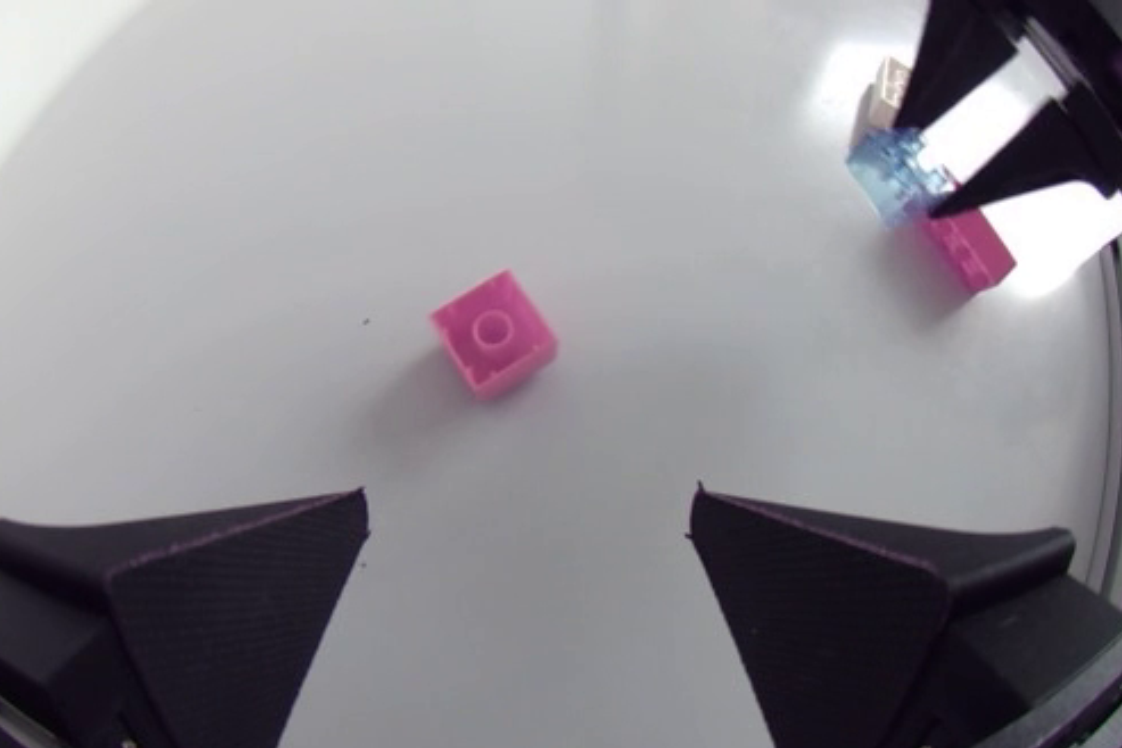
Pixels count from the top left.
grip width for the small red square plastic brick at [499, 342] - 32 mm
